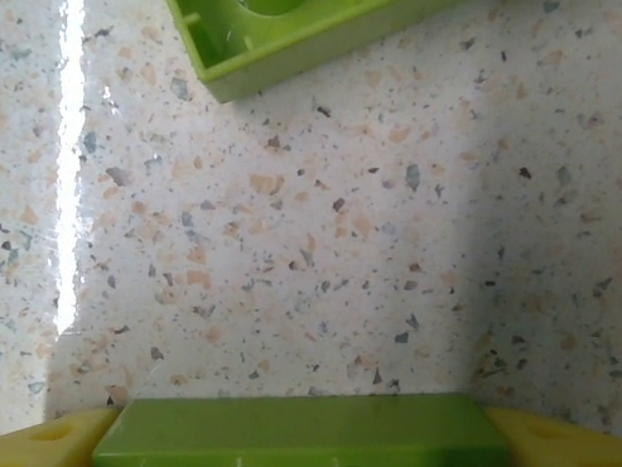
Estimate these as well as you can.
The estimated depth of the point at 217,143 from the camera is 8.7 centimetres.
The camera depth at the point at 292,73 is 8.3 centimetres.
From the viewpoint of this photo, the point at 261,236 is 8.9 centimetres away.
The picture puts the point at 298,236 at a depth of 8.9 centimetres.
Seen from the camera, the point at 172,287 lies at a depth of 8.9 centimetres.
